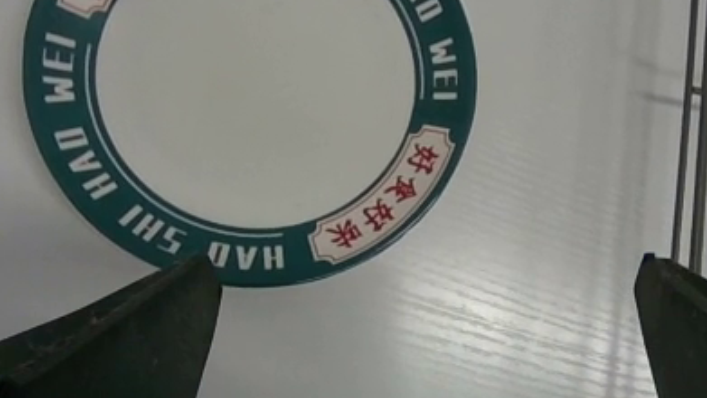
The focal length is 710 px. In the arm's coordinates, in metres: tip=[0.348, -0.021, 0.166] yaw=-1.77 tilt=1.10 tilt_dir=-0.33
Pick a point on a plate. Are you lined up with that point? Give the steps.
Plate: pixel (254, 104)
Going straight down, the gripper lands at: (349, 307)
Offset right in the image: about -0.043 m
Offset up in the image: about 0.085 m
Image right, in the arm's axes = (cos(yaw), sin(yaw)) = (cos(-1.77), sin(-1.77)) = (-0.198, -0.980)
Image up, in the arm's axes = (-sin(yaw), cos(yaw)) = (0.980, -0.198)
Move = offset right * image right + offset up * image up = -0.043 * (-0.198, -0.980) + 0.085 * (0.980, -0.198) = (0.092, 0.025) m
Goal = tip + move = (0.348, -0.021) + (0.092, 0.025) = (0.440, 0.004) m
Distance to move = sqrt(0.092^2 + 0.025^2) = 0.095 m
Lined up (within 0.02 m)? 0.095 >= 0.02, so no
